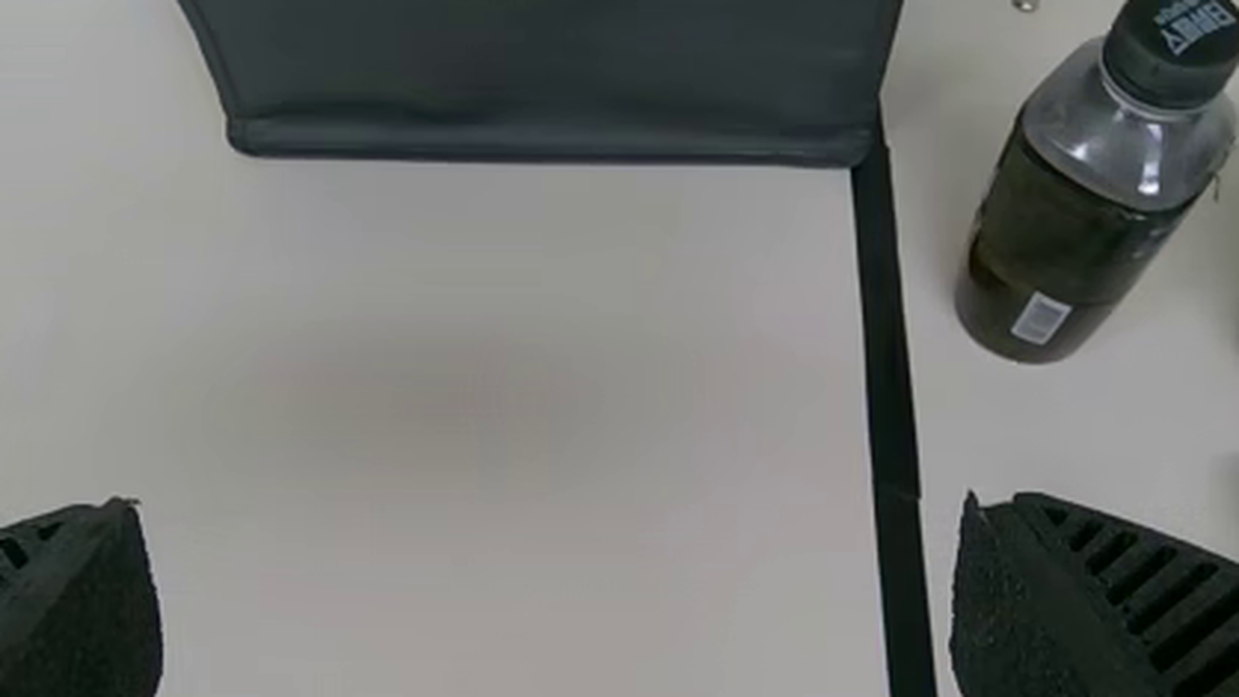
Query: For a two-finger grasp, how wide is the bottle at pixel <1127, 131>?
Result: 6.7 centimeters
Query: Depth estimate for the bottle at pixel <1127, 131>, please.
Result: 39.1 centimeters
